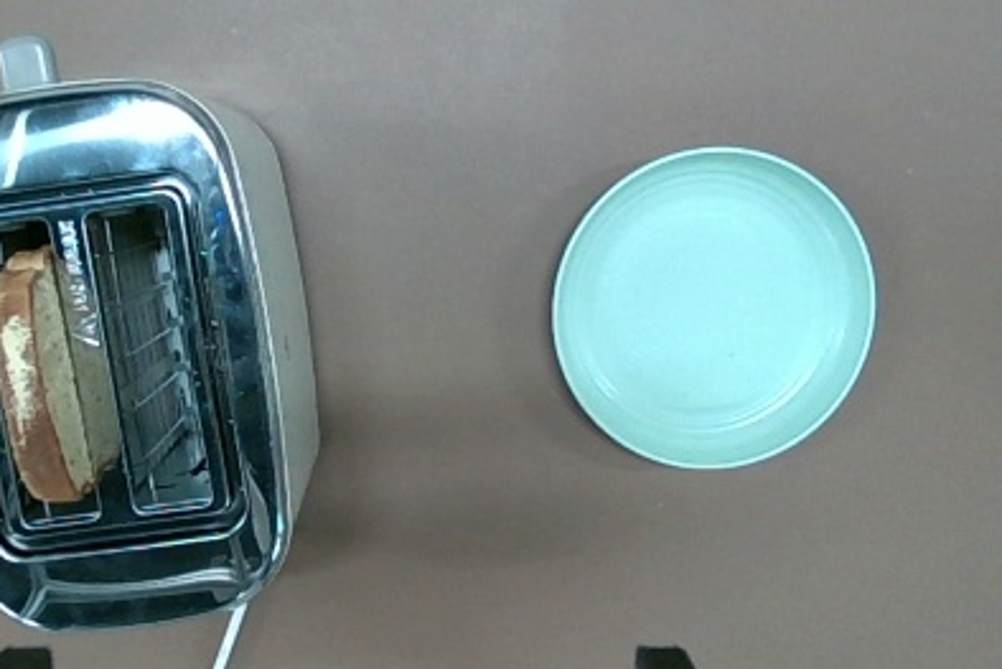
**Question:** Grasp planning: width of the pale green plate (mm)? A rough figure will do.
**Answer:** 197 mm

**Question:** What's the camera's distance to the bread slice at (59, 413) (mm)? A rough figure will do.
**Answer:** 405 mm

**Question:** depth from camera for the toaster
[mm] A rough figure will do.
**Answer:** 428 mm

